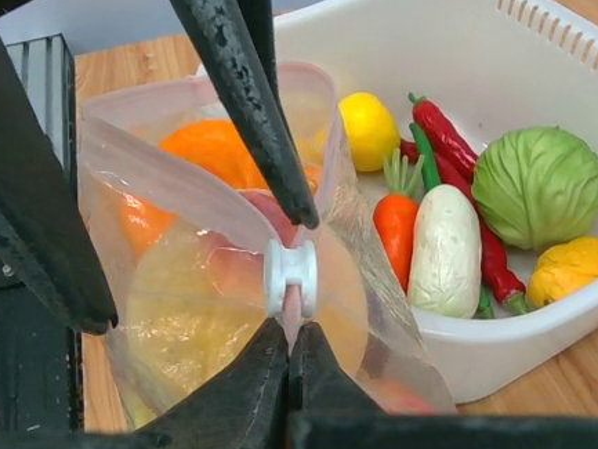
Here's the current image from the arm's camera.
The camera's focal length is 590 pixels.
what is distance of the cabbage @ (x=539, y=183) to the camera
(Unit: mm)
Roughly 432 mm.
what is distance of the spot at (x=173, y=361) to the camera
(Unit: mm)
Roughly 163 mm.
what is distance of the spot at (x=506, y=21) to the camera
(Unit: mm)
Roughly 503 mm.
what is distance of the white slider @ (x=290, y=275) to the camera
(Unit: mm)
Roughly 126 mm.
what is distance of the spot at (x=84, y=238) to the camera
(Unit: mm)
Roughly 110 mm.
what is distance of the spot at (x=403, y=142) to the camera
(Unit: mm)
Roughly 574 mm.
